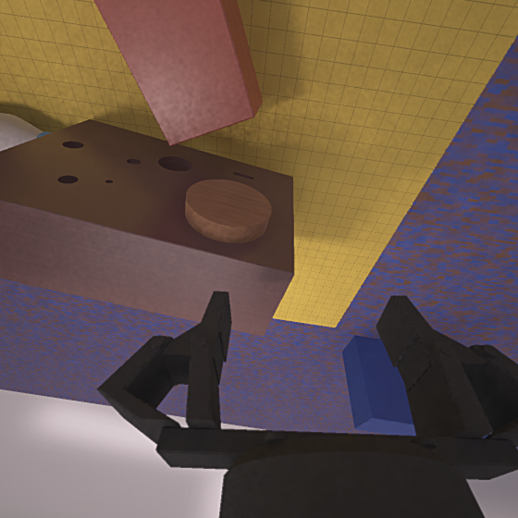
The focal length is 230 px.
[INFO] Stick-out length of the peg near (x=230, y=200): 12mm
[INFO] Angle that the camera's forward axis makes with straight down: 43°
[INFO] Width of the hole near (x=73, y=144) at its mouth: 13mm
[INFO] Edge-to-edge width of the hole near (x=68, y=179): 10mm
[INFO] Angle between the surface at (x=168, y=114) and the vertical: 90°
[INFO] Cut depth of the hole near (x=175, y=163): 7mm
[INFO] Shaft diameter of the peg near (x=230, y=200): 53mm
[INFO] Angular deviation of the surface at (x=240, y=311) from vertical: 90°
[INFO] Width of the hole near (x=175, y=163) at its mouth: 26mm
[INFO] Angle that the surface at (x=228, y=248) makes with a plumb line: 0°
